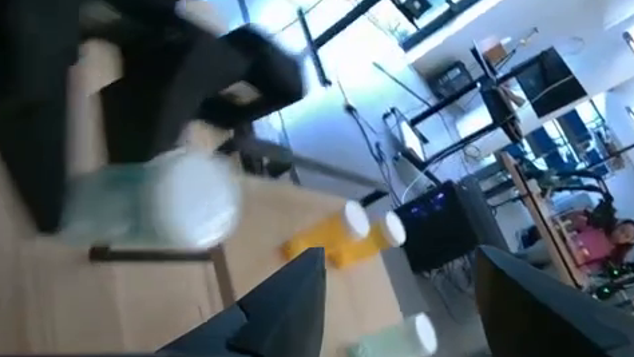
1. Identify the one closer to the camera: the point at [240, 18] or the point at [297, 296].
the point at [297, 296]
2. Length of the straight line joining the point at [107, 30] and the point at [297, 296]? A rough figure will do. Don't use digits.
five inches
3. Camera distance of the point at [515, 79]? A rough figure will do. Don't use digits.
one hundred thirty-one inches
4. In terms of distance from the camera, does the point at [577, 78] exceed the point at [123, 231]? Write 1 for yes and 0 for no.
1
5. Depth of the point at [83, 292] from the viewer? A rough figure will do. Don't use digits.
fourteen inches
6. How far does the camera sit from the point at [107, 30]? A rough figure will do. Don't use digits.
six inches
